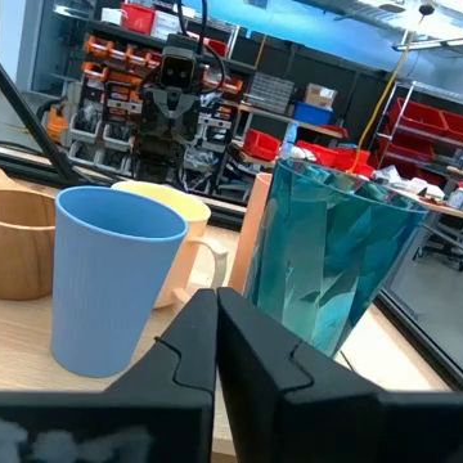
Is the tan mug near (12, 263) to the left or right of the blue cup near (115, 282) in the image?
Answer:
left
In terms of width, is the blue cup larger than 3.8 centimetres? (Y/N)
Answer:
Y
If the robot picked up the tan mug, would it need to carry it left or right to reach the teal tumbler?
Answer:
right
